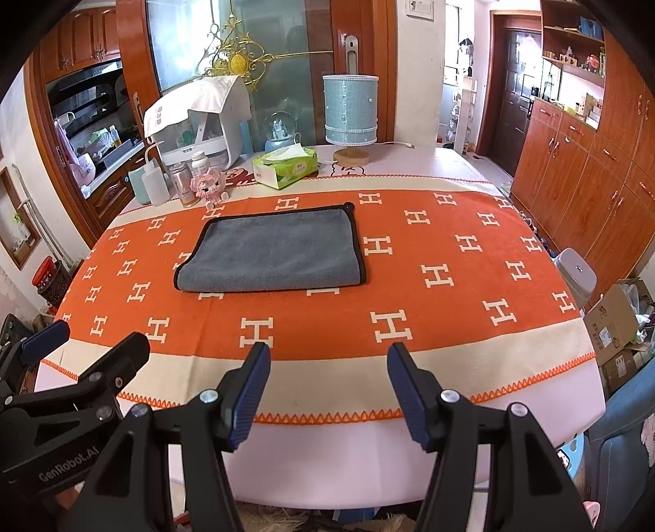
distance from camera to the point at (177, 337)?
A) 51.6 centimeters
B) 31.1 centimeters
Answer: B)
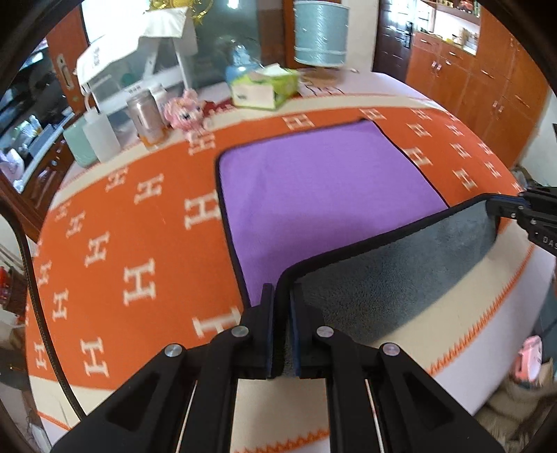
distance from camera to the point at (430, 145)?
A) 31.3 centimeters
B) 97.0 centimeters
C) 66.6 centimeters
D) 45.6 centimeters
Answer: A)
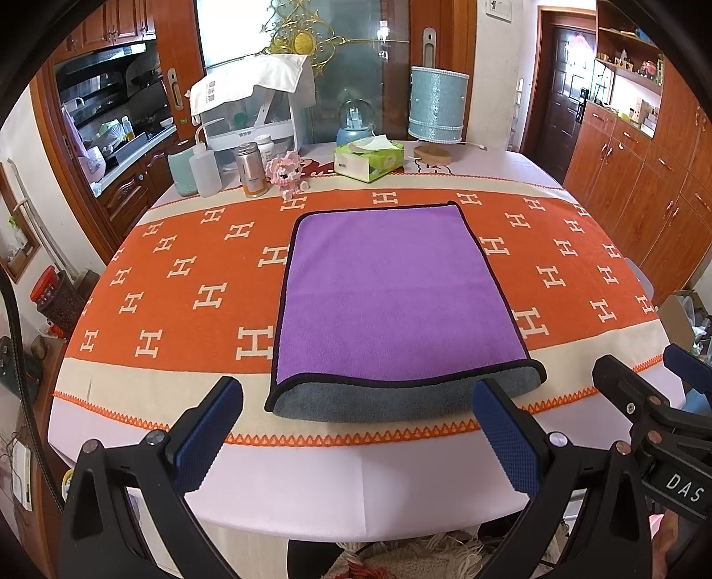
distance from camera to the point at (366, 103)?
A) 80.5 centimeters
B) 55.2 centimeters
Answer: B)
